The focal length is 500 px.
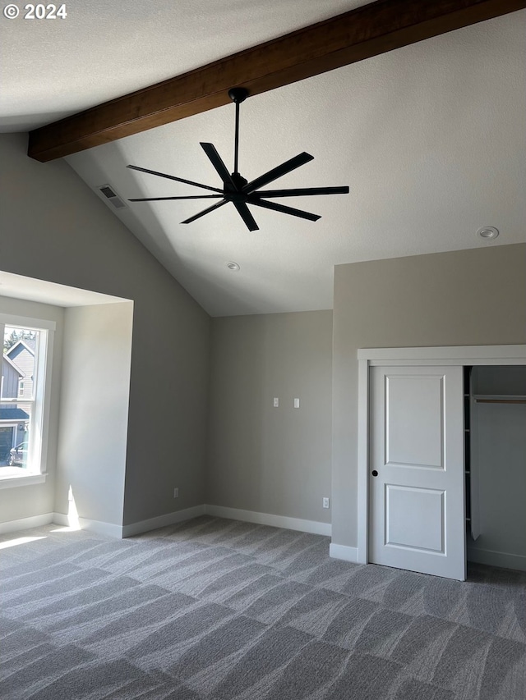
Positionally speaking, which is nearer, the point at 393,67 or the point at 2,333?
the point at 393,67

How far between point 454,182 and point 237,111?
181 centimetres

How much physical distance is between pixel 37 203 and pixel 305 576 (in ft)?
13.1

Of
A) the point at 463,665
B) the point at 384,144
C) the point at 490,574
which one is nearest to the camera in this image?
the point at 463,665

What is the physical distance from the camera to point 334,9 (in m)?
2.81

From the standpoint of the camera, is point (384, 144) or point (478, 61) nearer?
point (478, 61)

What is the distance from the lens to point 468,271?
4445 millimetres

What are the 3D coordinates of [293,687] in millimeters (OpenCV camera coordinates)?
(164, 1794, 2680)

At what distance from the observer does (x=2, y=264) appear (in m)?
4.16

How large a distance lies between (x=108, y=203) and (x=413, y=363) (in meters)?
3.39

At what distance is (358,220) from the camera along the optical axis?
4445 millimetres

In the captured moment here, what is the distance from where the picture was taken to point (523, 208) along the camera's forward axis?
3955 millimetres

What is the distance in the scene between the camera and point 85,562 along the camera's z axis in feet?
14.8

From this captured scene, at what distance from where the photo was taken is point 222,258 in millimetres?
5418

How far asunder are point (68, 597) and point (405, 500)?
9.54 ft

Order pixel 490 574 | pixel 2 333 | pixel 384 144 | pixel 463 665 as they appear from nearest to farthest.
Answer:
pixel 463 665
pixel 384 144
pixel 490 574
pixel 2 333

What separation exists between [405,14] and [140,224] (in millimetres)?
3310

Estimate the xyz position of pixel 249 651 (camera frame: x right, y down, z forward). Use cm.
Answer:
(-8, 181, 302)

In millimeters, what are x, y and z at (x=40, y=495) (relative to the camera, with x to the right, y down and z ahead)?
(-2519, 1648, 5719)

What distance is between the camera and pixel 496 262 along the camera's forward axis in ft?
14.3

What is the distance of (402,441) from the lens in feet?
15.3

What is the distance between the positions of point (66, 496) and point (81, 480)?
0.32m

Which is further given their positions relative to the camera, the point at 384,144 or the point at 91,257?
the point at 91,257
